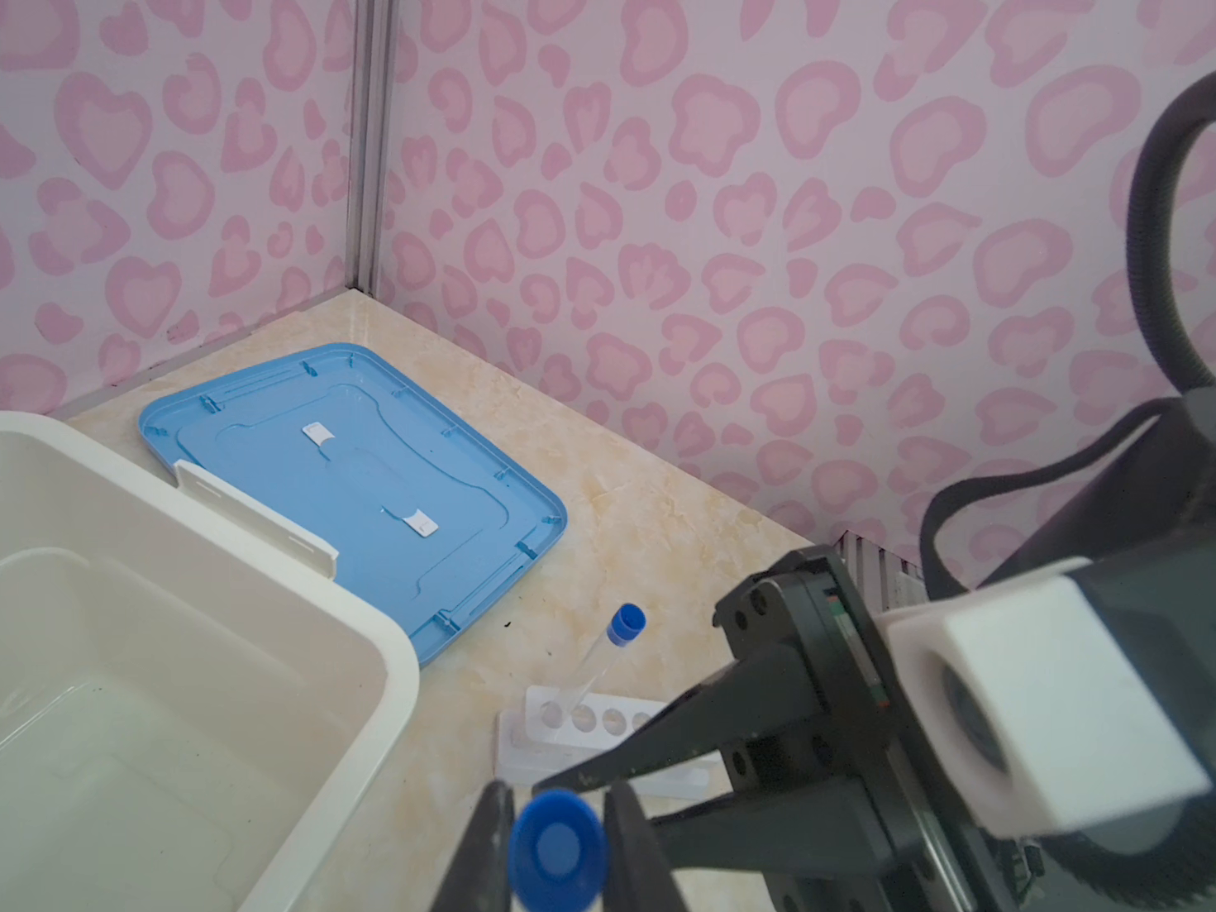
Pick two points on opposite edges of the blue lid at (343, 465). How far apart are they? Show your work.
Real span ≈ 34.0 cm
Opposite edges: (227, 375), (505, 591)
Span in the image = √((505 - 227)² + (591 - 375)²) = 352 px
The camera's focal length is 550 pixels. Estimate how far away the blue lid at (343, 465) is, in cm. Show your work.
Depth = focal length · real span / span in the image = 550 · 34.0 / 352 = 53.1 cm
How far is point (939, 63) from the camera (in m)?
0.470
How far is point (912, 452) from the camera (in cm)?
63.5
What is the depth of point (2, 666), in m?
0.289
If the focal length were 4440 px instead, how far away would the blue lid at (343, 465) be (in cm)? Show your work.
Depth = focal length · real span / span in the image = 4440 · 34.0 / 352 = 428.9 cm
